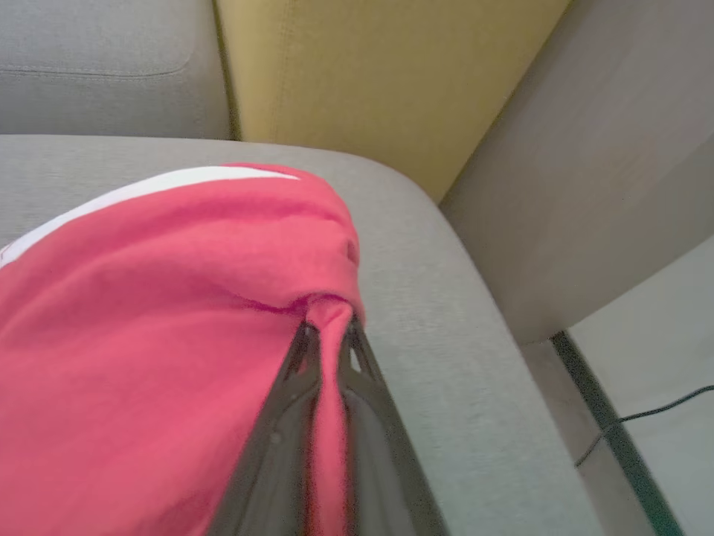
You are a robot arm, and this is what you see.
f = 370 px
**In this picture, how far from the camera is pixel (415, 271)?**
around 283 mm

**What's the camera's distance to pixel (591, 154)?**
around 416 mm

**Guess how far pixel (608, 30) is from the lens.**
around 389 mm

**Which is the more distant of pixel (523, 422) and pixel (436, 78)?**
pixel (436, 78)

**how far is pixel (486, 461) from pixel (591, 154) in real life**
around 360 mm

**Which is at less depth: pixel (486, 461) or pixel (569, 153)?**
pixel (486, 461)

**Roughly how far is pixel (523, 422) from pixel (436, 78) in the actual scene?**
around 339 mm

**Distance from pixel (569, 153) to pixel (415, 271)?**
around 281 mm

